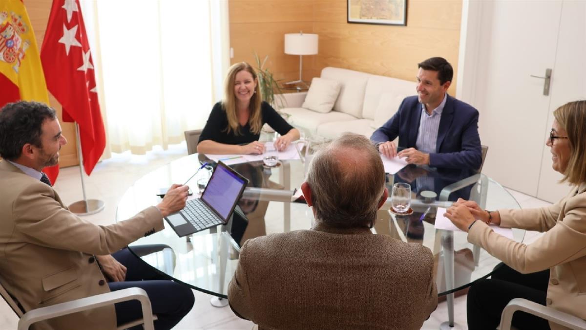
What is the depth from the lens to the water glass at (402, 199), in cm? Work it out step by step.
Edges: (401, 182), (401, 213)
Real size parallel to the image plane ~ 13.6 cm
Size in the image = 213 - 182 = 31 px
Focal length ~ 510 px
Depth = focal length * real size / size in the image = 510 * 13.6 / 31 = 223.7 cm
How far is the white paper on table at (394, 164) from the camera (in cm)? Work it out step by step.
Edges: (383, 164), (408, 164)
Real size parallel to the image plane ~ 13.6 cm
Size in the image = 408 - 383 = 25 px
Depth = focal length * real size / size in the image = 510 * 13.6 / 25 = 277.4 cm
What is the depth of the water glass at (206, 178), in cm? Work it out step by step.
Edges: (212, 165), (199, 192)
Real size parallel to the image plane ~ 15.9 cm
Size in the image = sqrt((212 - 199)**2 + (192 - 165)**2) = 30 px
Depth = focal length * real size / size in the image = 510 * 15.9 / 30 = 270.3 cm
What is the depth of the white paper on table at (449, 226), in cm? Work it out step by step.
Edges: (435, 217), (513, 232)
Real size parallel to the image plane ~ 31.4 cm
Size in the image = sqrt((513 - 435)**2 + (232 - 217)**2) = 79 px
Depth = focal length * real size / size in the image = 510 * 31.4 / 79 = 202.7 cm
